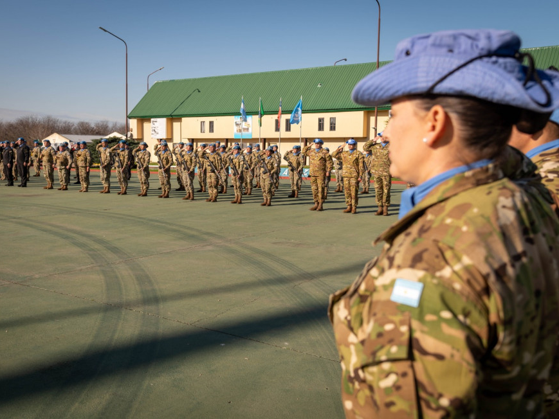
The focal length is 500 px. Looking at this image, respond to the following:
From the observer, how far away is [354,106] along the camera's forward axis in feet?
130

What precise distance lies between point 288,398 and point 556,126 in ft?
7.58

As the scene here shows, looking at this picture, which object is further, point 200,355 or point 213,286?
point 213,286

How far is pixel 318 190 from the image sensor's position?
13.7 m

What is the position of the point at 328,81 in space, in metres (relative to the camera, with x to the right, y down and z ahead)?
(4.14, -10.84, 42.80)

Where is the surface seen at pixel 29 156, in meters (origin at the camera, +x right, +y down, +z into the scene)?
(-10.69, -2.27, 21.24)

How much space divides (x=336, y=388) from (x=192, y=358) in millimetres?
1172

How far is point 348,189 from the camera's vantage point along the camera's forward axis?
13470mm

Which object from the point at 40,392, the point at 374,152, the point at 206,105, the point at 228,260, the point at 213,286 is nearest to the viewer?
the point at 40,392

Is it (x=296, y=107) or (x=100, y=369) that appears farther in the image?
(x=296, y=107)

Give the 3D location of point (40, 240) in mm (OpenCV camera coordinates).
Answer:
(-4196, 548, 8746)

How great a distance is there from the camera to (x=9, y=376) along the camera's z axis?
11.8 ft

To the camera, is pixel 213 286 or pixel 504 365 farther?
pixel 213 286

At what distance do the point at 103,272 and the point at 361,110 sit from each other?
116 feet

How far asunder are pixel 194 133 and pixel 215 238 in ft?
132

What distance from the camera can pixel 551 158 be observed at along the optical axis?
2.22 meters

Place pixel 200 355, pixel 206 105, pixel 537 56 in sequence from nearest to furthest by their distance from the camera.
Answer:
pixel 200 355, pixel 537 56, pixel 206 105

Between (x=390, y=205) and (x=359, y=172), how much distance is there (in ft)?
7.83

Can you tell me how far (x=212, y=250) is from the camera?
26.3 feet

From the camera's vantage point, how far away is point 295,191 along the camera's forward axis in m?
17.8

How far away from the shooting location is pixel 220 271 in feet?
22.0

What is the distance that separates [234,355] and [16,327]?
2090 millimetres

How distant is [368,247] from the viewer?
28.3 ft
